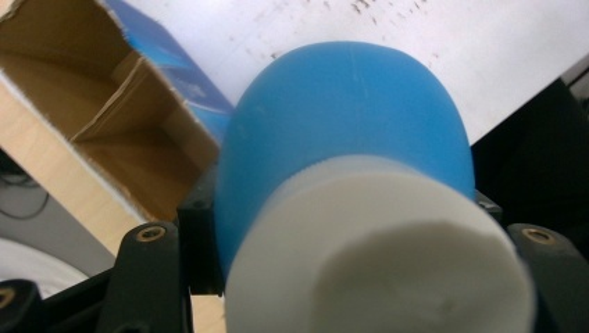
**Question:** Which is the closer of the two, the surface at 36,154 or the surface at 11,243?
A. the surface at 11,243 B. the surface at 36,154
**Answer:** B

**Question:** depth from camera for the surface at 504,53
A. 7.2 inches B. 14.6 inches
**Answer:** B

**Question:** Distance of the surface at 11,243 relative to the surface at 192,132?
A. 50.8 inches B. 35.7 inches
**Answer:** A

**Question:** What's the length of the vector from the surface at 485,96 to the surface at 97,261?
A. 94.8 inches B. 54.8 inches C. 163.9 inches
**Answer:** B

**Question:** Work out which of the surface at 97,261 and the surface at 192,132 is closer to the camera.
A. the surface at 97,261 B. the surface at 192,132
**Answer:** B

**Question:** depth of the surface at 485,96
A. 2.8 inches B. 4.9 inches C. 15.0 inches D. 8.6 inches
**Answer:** C

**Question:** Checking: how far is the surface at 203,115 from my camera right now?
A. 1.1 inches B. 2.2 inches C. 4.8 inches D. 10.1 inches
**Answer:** D

